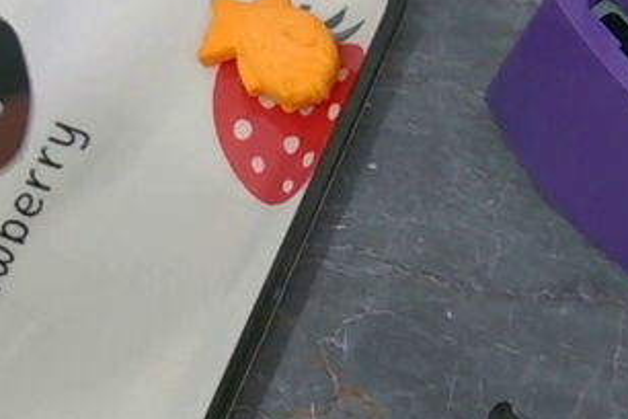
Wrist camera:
The fish-shaped pastry at (271, 35) has a width of 3.7 centimetres.
The estimated depth of the fish-shaped pastry at (271, 35) from the camera is 32.5 centimetres.
